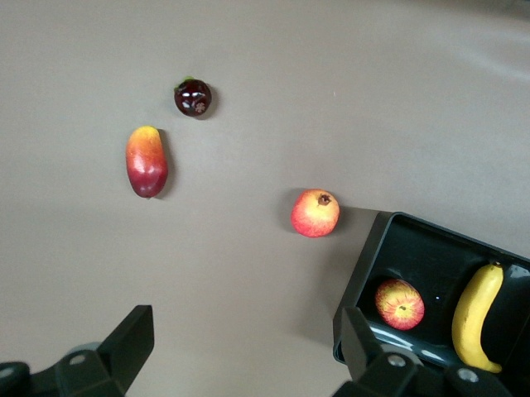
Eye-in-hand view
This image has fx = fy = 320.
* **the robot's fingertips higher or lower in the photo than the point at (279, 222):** lower
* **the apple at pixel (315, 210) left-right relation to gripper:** right
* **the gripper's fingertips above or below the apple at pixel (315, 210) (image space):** below
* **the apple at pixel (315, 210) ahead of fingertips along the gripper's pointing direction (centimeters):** 32.8
